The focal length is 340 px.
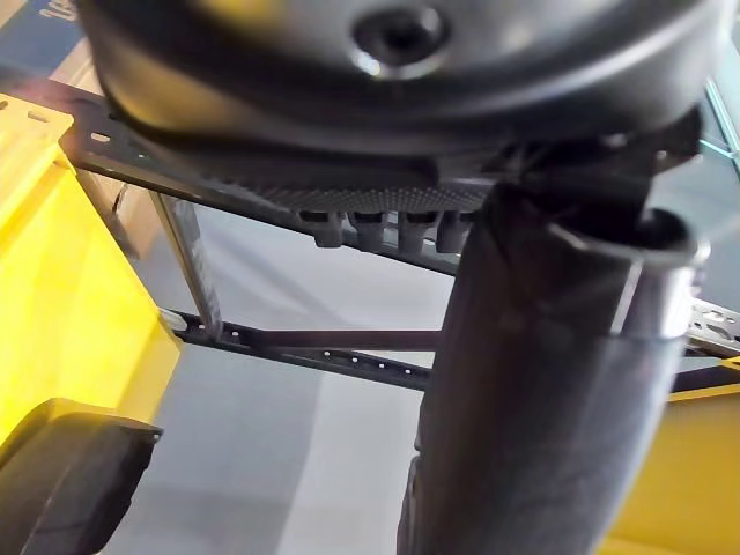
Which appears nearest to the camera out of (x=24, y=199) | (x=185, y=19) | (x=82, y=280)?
(x=185, y=19)

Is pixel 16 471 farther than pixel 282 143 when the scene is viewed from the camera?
Yes

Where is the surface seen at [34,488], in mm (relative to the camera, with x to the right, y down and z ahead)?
(-235, 128, 224)

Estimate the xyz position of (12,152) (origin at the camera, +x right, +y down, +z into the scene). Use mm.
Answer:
(-203, -78, 182)

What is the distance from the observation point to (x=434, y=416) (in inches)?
2.56

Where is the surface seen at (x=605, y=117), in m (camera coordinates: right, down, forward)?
(0.029, -0.024, 0.046)

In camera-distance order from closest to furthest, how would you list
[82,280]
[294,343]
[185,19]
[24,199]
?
[185,19], [24,199], [82,280], [294,343]

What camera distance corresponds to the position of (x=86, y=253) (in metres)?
0.25

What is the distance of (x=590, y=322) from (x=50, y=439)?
0.35m

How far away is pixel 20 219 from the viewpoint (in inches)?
7.33

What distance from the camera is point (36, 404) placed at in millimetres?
249

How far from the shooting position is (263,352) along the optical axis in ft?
2.10

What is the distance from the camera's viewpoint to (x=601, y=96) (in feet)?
0.14

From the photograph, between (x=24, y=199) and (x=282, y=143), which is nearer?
(x=282, y=143)

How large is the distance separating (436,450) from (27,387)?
0.31 meters

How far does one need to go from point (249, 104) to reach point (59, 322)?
30.1cm

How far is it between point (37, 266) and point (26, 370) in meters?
0.07

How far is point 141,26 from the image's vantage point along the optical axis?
1.57 inches

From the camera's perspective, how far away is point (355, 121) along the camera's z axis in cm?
4.5

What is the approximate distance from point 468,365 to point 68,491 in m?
0.33

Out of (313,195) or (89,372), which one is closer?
(313,195)

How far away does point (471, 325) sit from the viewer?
2.23 inches

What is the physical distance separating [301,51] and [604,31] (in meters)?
0.04
